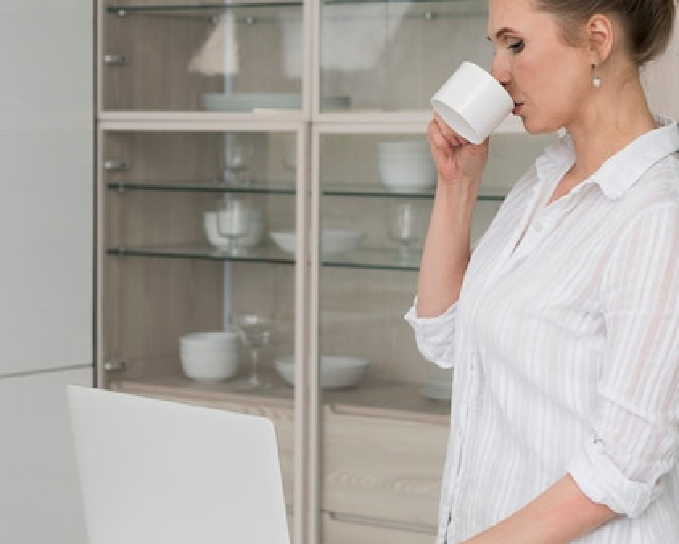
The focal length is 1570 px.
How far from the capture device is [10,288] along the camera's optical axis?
3503mm

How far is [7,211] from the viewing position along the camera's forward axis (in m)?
3.49

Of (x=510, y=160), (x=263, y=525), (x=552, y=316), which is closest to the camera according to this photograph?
(x=263, y=525)

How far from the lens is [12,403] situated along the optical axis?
351 centimetres

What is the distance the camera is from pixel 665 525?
186 cm

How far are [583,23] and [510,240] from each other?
0.28 metres

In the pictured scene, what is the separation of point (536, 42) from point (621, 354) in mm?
405

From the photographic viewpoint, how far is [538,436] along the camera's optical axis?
73.9 inches

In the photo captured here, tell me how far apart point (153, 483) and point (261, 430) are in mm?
197

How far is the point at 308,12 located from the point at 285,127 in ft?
0.84

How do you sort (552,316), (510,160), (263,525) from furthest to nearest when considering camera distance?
(510,160) → (552,316) → (263,525)

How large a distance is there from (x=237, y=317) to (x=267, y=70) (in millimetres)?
597

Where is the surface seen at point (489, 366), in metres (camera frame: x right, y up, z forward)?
(0.18, -0.11, 1.92)

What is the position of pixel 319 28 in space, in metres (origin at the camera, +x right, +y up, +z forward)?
(-0.04, 0.53, 3.43)

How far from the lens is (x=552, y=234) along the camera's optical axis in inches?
75.1

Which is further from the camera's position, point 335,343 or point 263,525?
point 335,343

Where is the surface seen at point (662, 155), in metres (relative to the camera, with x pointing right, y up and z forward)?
(0.38, 0.14, 1.87)

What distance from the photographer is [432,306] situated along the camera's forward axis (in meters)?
2.14

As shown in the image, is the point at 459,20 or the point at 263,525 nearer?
the point at 263,525

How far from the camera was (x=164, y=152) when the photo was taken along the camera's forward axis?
3.77 metres

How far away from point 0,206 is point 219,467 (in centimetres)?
205

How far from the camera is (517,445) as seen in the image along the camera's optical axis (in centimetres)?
191

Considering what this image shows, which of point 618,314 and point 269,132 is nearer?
point 618,314
